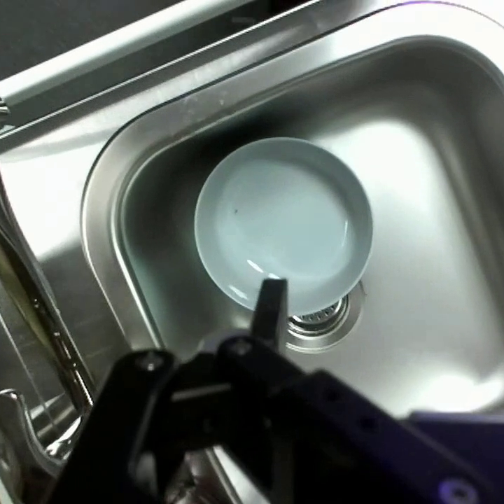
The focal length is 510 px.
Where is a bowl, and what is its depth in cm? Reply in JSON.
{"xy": [283, 217], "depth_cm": 55.3}
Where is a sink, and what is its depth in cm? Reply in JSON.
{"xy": [439, 295], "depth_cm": 57.2}
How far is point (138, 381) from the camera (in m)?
0.106
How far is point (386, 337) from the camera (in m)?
0.581
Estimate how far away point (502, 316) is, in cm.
57.2
